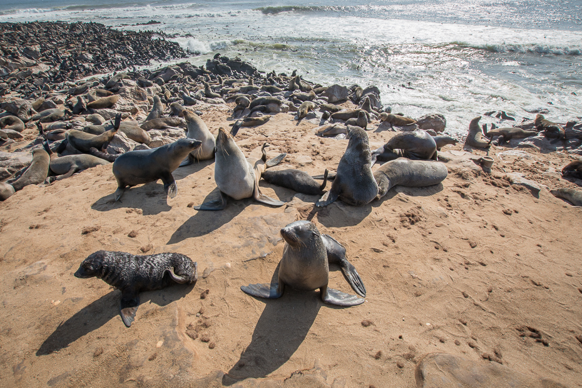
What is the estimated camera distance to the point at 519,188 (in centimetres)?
557

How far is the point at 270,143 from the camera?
709 centimetres

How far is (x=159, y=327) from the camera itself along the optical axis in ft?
8.46

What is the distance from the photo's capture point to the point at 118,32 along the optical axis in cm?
2422

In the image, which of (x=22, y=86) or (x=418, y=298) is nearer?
(x=418, y=298)

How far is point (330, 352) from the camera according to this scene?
2.47 metres

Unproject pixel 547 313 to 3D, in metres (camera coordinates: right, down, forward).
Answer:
(2.83, 1.31, 3.04)

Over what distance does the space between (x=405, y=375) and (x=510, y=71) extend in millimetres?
17985

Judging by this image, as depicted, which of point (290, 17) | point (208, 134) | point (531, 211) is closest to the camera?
point (531, 211)

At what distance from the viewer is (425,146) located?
6184mm

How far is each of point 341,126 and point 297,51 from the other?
50.7 feet

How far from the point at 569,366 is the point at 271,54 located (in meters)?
21.8

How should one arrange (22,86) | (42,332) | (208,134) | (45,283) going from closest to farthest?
(42,332)
(45,283)
(208,134)
(22,86)

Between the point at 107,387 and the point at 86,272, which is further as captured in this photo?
the point at 86,272

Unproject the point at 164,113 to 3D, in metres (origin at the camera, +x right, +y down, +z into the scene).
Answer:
(-4.22, -2.68, 9.19)

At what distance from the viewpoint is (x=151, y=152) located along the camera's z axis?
16.4 feet

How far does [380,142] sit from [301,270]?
582cm

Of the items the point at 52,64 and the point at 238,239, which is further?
the point at 52,64

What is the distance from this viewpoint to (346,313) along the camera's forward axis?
287cm

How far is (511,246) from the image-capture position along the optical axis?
4016mm

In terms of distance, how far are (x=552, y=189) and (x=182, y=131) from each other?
8.89 m

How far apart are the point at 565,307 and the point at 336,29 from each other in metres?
28.9

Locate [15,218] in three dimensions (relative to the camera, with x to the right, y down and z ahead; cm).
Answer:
(-424, 38, 426)
